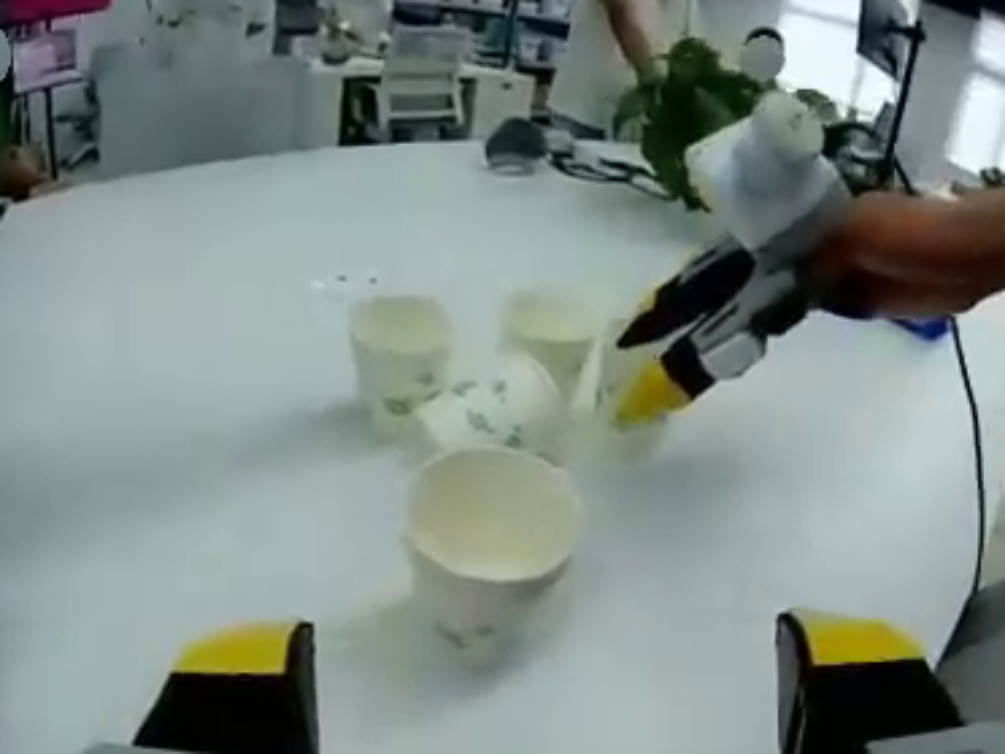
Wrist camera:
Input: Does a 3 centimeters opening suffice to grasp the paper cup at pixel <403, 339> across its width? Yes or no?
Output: no
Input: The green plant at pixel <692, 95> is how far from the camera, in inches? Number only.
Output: 29.1
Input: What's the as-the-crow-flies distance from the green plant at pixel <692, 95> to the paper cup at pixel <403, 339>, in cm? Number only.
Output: 60.4
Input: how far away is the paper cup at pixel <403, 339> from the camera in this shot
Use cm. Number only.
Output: 37.3
